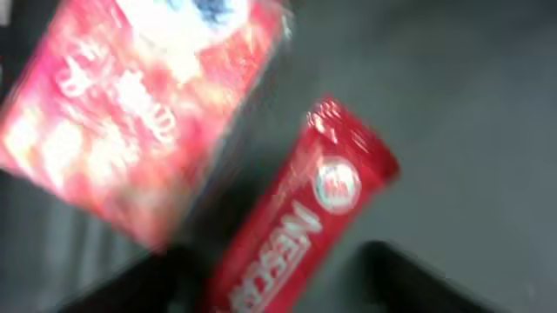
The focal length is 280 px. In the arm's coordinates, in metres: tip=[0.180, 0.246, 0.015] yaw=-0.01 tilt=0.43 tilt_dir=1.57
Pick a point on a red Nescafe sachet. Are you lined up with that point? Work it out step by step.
Red Nescafe sachet: at (299, 227)
Going straight down, the gripper lands at: (276, 257)
Gap right in the image ≈ 0.007 m
Gap up in the image ≈ 0.015 m
Image right, in the arm's axes = (cos(yaw), sin(yaw)) = (cos(-0.01), sin(-0.01)) = (1.000, -0.010)
Image up, in the arm's axes = (-sin(yaw), cos(yaw)) = (0.010, 1.000)
Move = gap right × image right + gap up × image up = 0.007 × (1.000, -0.010) + 0.015 × (0.010, 1.000) = (0.007, 0.015) m
Goal = tip + move = (0.180, 0.246) + (0.007, 0.015) = (0.187, 0.261) m
Distance to move = √(0.007² + 0.015²) = 0.017 m
Lined up (within 0.02 m)? 0.017 < 0.02, so yes
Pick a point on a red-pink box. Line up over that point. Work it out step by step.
Red-pink box: at (139, 103)
Going straight down, the gripper lands at: (276, 257)
Gap right in the image ≈ -0.035 m
Gap up in the image ≈ 0.048 m
Image right, in the arm's axes = (cos(yaw), sin(yaw)) = (cos(-0.01), sin(-0.01)) = (1.000, -0.010)
Image up, in the arm's axes = (-sin(yaw), cos(yaw)) = (0.010, 1.000)
Move = gap right × image right + gap up × image up = -0.035 × (1.000, -0.010) + 0.048 × (0.010, 1.000) = (-0.035, 0.048) m
Goal = tip + move = (0.180, 0.246) + (-0.035, 0.048) = (0.145, 0.294) m
Distance to move = √((-0.035)² + 0.048²) = 0.059 m
Already lined up (within 0.02 m)? 0.059 ≥ 0.02, so no
